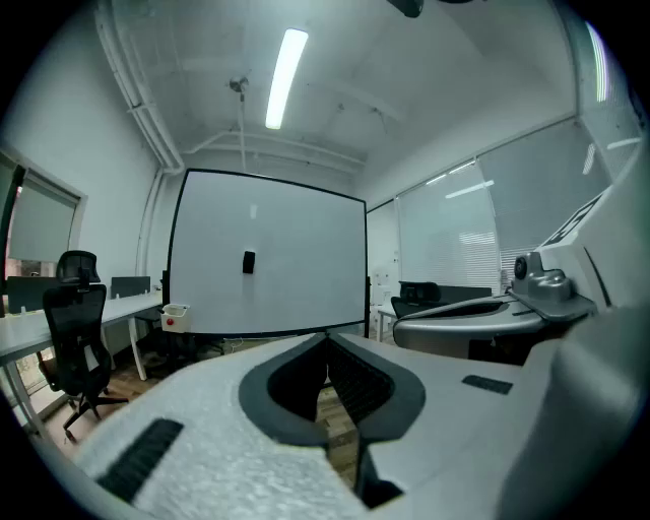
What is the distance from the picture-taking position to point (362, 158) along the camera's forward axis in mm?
2990

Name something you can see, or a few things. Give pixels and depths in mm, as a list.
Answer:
- eraser [249, 262]: 718 mm

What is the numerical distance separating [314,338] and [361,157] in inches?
147.52

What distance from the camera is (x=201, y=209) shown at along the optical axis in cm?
64.5

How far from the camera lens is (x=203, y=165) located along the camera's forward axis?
2023mm

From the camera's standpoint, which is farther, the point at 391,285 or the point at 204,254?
the point at 391,285

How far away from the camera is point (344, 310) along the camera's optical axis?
3.157 ft

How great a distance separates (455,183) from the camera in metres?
1.38

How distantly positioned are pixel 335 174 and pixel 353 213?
2724mm

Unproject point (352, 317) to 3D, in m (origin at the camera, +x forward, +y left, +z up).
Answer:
(0.984, -0.182, -0.390)

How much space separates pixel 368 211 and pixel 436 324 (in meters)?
3.15

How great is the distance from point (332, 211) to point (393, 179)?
202.2cm

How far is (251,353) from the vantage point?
0.07 meters

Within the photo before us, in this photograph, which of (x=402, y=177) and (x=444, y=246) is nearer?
(x=444, y=246)

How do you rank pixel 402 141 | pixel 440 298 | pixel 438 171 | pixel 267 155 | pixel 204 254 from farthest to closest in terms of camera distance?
pixel 267 155
pixel 402 141
pixel 438 171
pixel 440 298
pixel 204 254

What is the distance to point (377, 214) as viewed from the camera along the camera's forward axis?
109.48 inches

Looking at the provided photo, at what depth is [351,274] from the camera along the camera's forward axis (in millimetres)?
1005

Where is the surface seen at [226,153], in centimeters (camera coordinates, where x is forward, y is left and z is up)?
(220.4, 181.8, 194.8)
